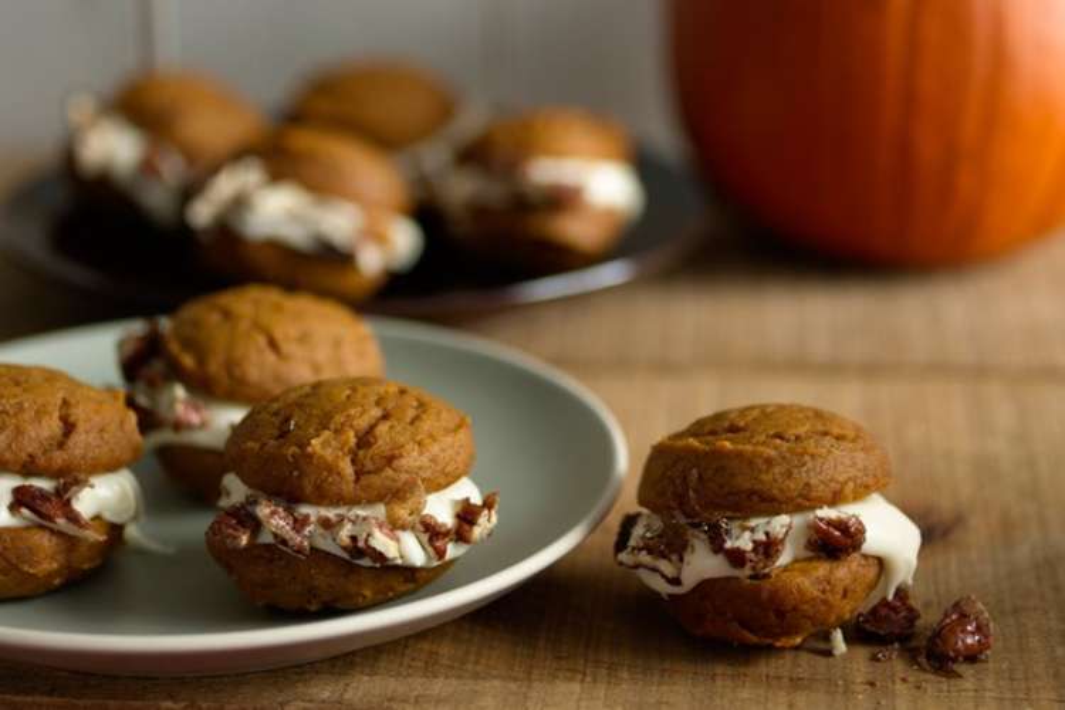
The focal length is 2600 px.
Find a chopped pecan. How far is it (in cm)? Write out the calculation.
Pixel: (50, 510)
Edges: (12, 492), (102, 538)
Size in pixels = sqrt((102 - 12)^2 + (538 - 492)^2) = 101 px
Real size ≈ 2.2 cm
Distance from the camera = focal length * real size / size in pixels = 2600 * 2.2 / 101 = 56.6 cm
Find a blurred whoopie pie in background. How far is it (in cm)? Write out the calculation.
Pixel: (308, 213)
Edges: (189, 205), (419, 227)
Size in pixels = sqrt((419 - 189)^2 + (227 - 205)^2) = 231 px
Real size ≈ 6.5 cm
Distance from the camera = focal length * real size / size in pixels = 2600 * 6.5 / 231 = 73.2 cm
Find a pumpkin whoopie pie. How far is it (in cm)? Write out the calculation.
Pixel: (768, 524)
Edges: (624, 521), (919, 533)
Size in pixels = sqrt((919 - 624)^2 + (533 - 521)^2) = 295 px
Real size ≈ 6.2 cm
Distance from the camera = focal length * real size / size in pixels = 2600 * 6.2 / 295 = 54.6 cm
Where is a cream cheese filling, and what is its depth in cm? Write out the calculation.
Pixel: (709, 564)
Edges: (621, 561), (919, 536)
Size in pixels = sqrt((919 - 621)^2 + (561 - 536)^2) = 299 px
Real size ≈ 6.3 cm
Distance from the camera = focal length * real size / size in pixels = 2600 * 6.3 / 299 = 54.8 cm
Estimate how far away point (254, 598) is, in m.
0.549
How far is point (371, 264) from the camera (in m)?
0.728
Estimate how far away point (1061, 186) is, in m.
0.785
